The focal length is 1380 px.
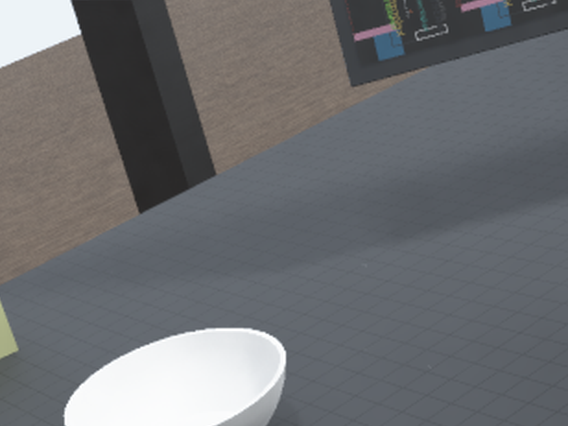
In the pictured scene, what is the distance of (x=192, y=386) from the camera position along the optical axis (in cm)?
76.1

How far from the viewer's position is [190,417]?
0.751 metres

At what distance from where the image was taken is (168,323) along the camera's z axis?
2.922 ft

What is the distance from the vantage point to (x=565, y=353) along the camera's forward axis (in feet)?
2.366

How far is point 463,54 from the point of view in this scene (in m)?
0.844
